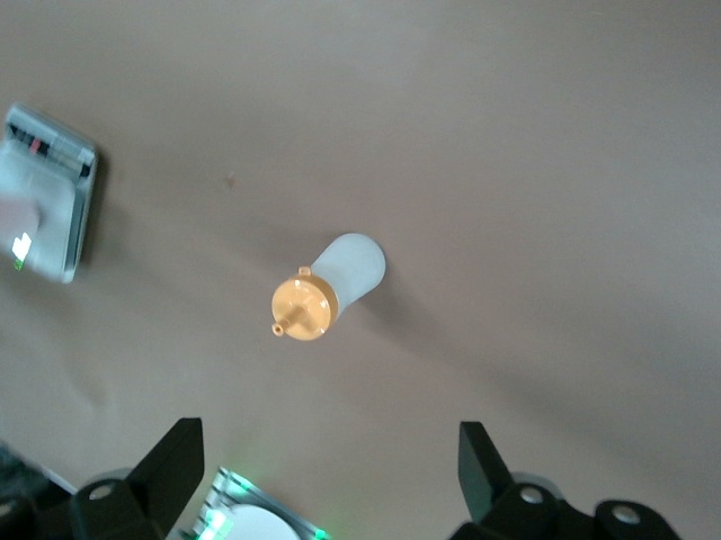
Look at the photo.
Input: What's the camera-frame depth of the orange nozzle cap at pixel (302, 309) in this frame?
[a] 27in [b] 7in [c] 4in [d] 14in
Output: [d]
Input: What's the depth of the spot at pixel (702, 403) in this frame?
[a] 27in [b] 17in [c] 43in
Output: [b]
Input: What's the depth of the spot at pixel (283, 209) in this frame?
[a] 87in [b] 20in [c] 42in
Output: [b]
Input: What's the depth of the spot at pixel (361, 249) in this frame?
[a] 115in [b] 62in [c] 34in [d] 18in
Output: [d]
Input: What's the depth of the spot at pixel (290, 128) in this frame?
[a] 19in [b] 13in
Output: [a]
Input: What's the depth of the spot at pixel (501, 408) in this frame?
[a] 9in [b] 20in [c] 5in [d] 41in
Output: [b]
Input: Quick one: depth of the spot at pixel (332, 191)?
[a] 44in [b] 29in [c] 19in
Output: [c]
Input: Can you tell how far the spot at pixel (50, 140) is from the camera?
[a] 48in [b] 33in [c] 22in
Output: [c]
